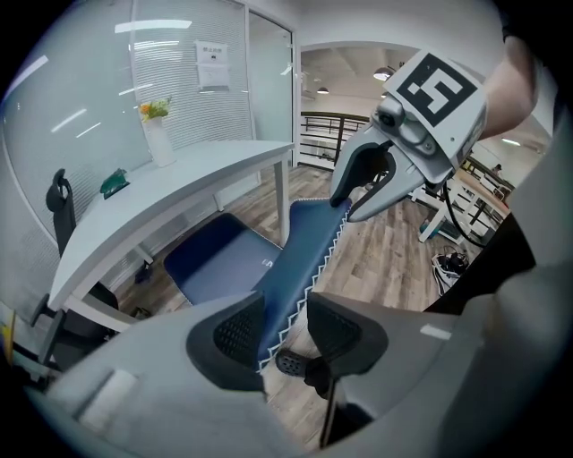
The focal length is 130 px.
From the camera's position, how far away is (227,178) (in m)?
0.402

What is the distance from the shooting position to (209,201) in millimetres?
1360

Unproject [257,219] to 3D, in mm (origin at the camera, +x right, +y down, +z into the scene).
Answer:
(-277, -70, 1360)

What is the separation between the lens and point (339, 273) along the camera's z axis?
0.901 metres

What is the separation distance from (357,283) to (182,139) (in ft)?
6.002

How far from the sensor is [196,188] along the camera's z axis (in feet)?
1.042

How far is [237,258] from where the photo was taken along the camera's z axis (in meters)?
0.521

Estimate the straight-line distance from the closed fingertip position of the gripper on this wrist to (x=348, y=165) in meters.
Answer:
0.152

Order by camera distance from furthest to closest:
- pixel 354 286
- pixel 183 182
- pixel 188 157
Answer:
pixel 354 286, pixel 188 157, pixel 183 182

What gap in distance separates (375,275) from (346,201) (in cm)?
99.5

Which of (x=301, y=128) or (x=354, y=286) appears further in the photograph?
(x=301, y=128)

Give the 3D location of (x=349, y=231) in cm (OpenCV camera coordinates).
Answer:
(61.4, 4.5, 119.2)

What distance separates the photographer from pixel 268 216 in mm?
1395

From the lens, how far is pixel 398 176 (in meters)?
0.106

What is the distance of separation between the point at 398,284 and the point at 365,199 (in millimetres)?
1102

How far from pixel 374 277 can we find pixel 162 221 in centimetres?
120.0

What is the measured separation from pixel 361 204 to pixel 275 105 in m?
2.240

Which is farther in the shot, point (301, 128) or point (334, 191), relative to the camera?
point (301, 128)

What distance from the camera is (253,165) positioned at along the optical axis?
46.3 centimetres

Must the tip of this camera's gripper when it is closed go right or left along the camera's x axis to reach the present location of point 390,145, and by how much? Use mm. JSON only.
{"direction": "right", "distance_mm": 109}

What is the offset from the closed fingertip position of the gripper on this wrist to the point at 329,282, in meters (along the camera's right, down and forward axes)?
(0.305, 0.332, 0.749)

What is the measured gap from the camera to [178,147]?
35.14 inches

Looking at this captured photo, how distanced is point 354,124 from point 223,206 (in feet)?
8.346

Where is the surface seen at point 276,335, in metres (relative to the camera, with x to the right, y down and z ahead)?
(-0.005, 0.073, 0.075)

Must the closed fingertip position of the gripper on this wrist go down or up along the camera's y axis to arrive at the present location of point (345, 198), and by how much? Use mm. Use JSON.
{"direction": "up", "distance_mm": 92}

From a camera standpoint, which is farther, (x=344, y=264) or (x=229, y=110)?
(x=229, y=110)

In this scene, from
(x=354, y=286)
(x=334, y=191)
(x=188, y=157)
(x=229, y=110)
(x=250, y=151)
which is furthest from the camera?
(x=229, y=110)
